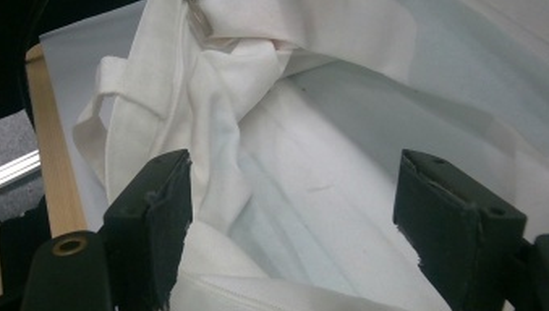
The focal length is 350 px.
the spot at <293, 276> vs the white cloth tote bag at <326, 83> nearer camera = spot at <293, 276>
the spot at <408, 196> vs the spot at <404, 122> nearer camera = spot at <408, 196>
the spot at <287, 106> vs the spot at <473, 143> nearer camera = spot at <473, 143>
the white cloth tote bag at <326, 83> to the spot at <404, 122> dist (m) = 0.07
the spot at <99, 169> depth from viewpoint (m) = 0.24
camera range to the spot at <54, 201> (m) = 0.26
